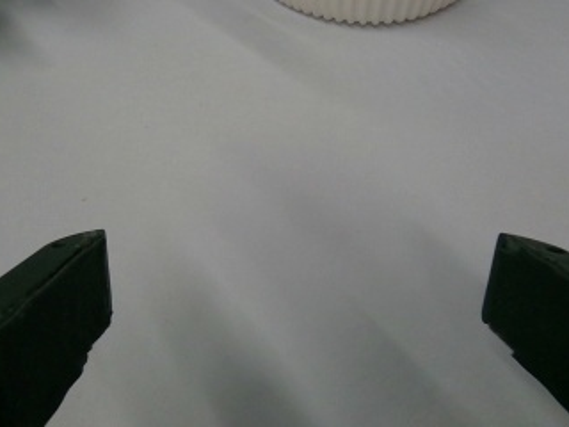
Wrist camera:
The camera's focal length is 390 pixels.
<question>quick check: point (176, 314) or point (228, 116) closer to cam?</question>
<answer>Point (176, 314).</answer>
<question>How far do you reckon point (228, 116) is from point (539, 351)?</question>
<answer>About 0.154 m.</answer>
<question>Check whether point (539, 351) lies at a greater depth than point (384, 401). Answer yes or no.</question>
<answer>No.</answer>
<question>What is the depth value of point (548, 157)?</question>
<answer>About 0.166 m.</answer>
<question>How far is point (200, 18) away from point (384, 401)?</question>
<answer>About 0.237 m.</answer>
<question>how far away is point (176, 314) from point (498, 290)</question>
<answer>About 0.097 m.</answer>
